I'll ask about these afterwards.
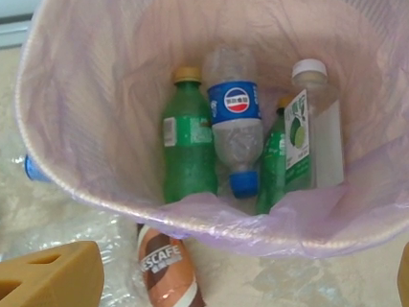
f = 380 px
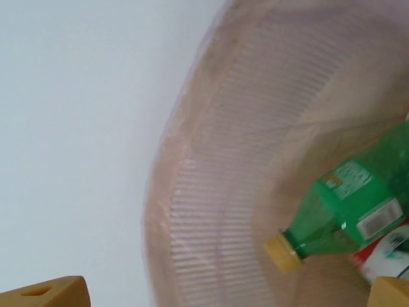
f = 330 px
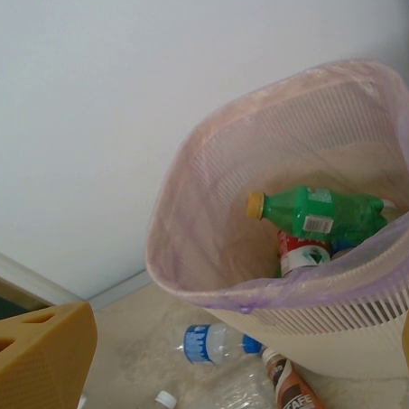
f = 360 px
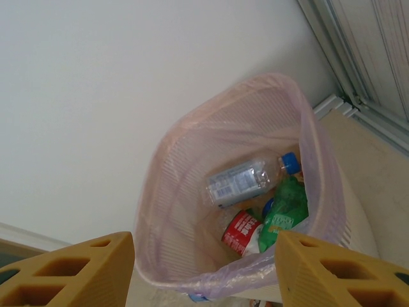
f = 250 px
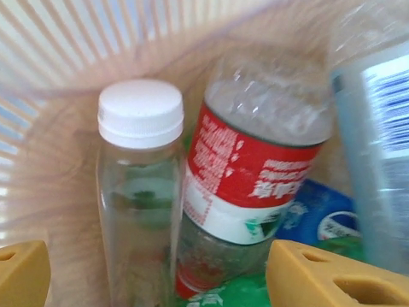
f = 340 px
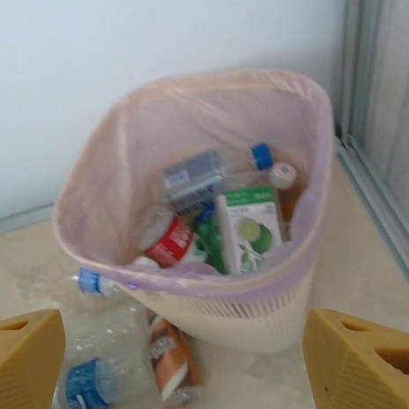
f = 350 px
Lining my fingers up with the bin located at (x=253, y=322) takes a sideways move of 6.7 centimeters right.
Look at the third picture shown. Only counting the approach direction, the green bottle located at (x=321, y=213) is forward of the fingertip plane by 26.9 centimeters.
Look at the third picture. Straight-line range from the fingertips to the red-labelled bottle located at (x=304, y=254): 33.6 centimeters.
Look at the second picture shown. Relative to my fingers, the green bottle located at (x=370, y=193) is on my right.
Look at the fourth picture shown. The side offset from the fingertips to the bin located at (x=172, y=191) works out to 5.1 centimeters left.
